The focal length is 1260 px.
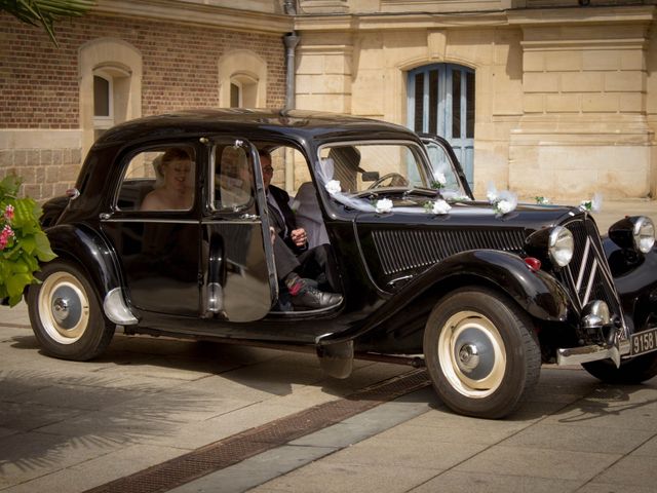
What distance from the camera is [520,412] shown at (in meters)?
6.98

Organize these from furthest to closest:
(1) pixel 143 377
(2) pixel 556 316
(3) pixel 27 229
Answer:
(1) pixel 143 377
(2) pixel 556 316
(3) pixel 27 229

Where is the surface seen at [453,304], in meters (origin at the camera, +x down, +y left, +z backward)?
(0.32, -0.68, -6.86)

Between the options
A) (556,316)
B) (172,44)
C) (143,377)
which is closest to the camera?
(556,316)

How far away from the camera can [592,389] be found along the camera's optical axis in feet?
25.1

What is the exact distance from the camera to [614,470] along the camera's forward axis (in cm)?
572

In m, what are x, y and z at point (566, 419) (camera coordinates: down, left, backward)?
(0.94, -1.29, -6.82)

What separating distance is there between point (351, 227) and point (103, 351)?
212 centimetres

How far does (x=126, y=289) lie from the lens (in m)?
8.38

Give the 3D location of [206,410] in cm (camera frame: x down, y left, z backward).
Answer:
(93, 69, -716)

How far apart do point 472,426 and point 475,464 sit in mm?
803

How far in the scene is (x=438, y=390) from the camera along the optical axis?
695 centimetres

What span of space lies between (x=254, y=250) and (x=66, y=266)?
5.22 ft

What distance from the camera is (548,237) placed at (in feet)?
22.3

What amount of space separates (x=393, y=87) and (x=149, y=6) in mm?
5470

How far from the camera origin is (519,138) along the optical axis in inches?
871

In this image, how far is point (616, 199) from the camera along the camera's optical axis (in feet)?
70.3

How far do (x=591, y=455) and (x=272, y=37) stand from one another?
59.4 ft

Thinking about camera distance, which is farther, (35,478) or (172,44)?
(172,44)

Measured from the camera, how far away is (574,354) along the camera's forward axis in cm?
662

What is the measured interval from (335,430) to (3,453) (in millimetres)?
1694

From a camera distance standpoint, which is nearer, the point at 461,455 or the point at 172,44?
the point at 461,455
